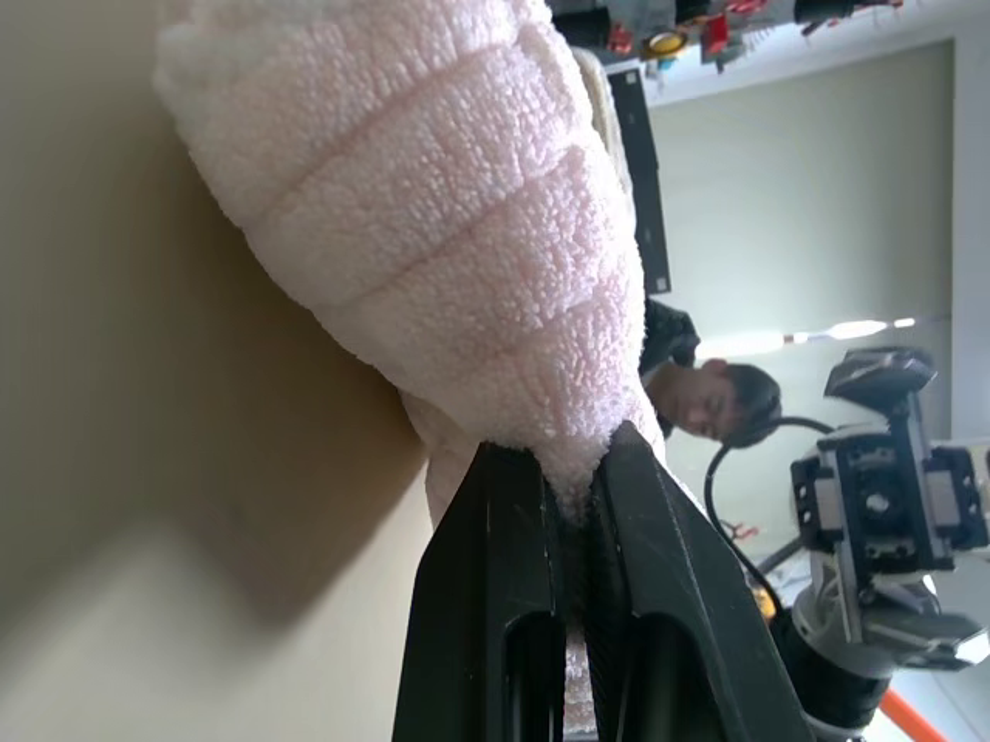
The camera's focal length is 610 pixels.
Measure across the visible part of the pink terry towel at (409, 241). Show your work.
True size ≈ 3.9 cm
Edge pixels: (300, 302), (598, 136)
Apparent size = √((598 − 300)² + (302 − 136)²) = 341 px
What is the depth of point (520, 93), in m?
0.062
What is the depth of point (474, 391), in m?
0.071
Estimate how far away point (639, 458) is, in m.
0.073
